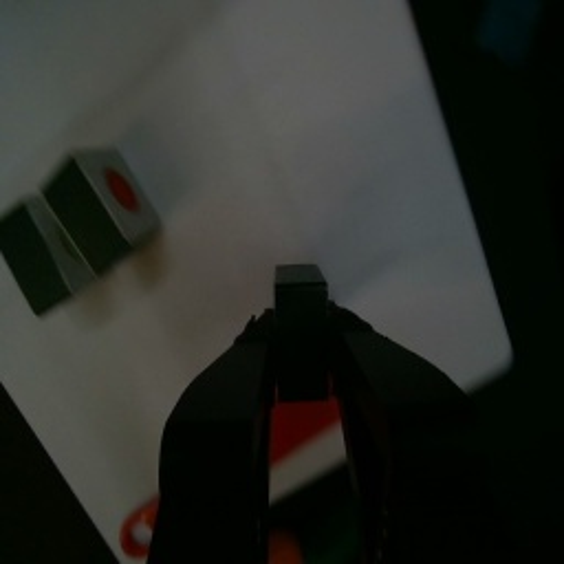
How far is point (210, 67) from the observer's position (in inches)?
7.55

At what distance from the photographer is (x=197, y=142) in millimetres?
201

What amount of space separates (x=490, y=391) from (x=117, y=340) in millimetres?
249

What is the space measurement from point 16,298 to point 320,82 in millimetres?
224

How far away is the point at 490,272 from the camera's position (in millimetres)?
210

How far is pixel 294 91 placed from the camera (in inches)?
7.58

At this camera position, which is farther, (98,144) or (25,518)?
(25,518)

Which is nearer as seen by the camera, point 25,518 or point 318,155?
point 318,155

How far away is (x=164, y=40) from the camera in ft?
0.62

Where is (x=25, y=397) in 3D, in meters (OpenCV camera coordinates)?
(-0.188, 0.062, 0.247)

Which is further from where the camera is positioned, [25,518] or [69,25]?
[25,518]

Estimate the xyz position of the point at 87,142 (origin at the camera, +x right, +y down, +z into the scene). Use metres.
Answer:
(-0.118, -0.063, 0.204)

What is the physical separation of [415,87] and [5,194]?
25.2 cm

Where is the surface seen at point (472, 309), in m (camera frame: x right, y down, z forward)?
(0.117, 0.012, 0.213)

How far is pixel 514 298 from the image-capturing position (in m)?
0.21

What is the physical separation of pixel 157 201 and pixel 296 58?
0.10 m

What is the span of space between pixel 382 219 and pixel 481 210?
58mm

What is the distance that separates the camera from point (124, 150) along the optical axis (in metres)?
0.20

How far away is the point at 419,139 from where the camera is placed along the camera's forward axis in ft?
0.64

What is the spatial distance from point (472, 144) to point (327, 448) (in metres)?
0.17

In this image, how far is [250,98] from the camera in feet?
0.64
